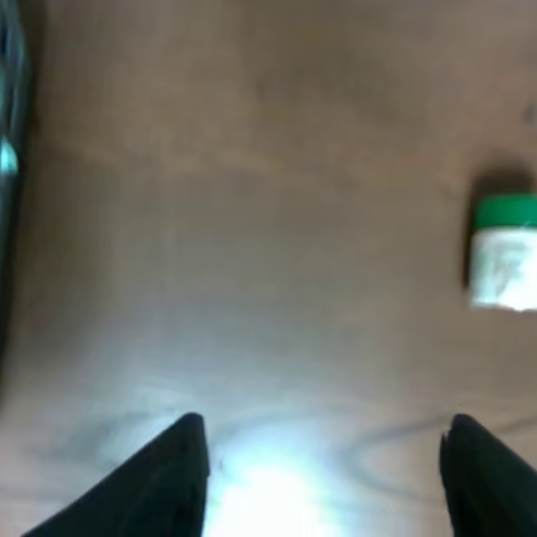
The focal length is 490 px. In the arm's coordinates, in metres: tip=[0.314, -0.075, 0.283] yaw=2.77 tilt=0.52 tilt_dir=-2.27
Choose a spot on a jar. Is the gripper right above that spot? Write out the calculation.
Jar: pixel (518, 240)
Spot straight below the gripper: (252, 323)
Offset right in the image ≈ 0.186 m
Offset up in the image ≈ 0.065 m
Image right, in the arm's axes = (cos(yaw), sin(yaw)) = (cos(2.77), sin(2.77)) = (-0.932, 0.363)
Image up, in the arm's axes = (-sin(yaw), cos(yaw)) = (-0.363, -0.932)
Move = offset right × image right + offset up × image up = 0.186 × (-0.932, 0.363) + 0.065 × (-0.363, -0.932) = (-0.197, 0.007) m
Target = tip + move = (0.314, -0.075) + (-0.197, 0.007) = (0.117, -0.068) m
Length of the move = √((-0.197)² + 0.007²) = 0.197 m
Lined up (within 0.02 m)? 0.197 ≥ 0.02, so no
